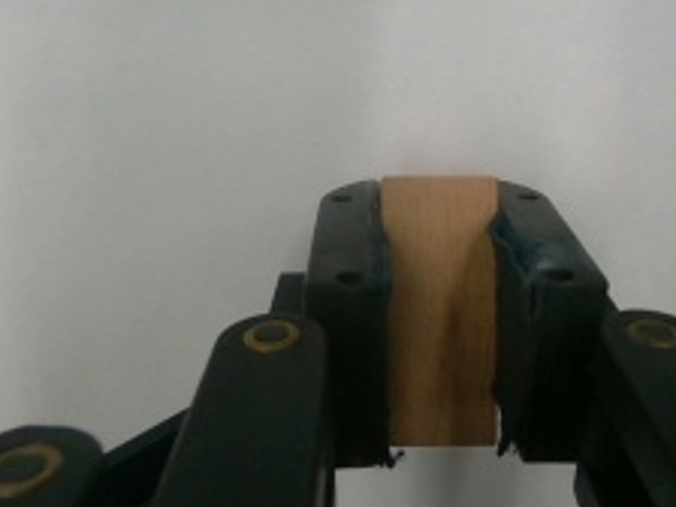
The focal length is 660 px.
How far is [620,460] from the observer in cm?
6.8

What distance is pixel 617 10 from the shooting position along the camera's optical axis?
0.11 m

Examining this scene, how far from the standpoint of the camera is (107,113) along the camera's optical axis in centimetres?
11.7

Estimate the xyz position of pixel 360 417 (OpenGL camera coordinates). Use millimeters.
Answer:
(3, -19, -76)

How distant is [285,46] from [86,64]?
0.112ft

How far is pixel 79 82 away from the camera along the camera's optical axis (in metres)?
0.12

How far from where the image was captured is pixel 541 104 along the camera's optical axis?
0.361 ft

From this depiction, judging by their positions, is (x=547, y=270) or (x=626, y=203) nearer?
(x=547, y=270)

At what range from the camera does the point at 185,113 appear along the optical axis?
115 millimetres

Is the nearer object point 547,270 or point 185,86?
point 547,270

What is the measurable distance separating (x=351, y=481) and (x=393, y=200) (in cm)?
5.3

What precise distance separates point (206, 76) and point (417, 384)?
0.06 m

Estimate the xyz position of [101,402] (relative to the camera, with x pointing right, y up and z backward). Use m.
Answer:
(-0.041, -0.026, -0.118)

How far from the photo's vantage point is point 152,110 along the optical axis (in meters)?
0.12

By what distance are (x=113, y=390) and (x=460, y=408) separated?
6.2cm

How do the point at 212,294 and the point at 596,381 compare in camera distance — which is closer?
the point at 596,381

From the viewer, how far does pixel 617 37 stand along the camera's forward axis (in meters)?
0.11

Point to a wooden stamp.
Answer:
[439,303]
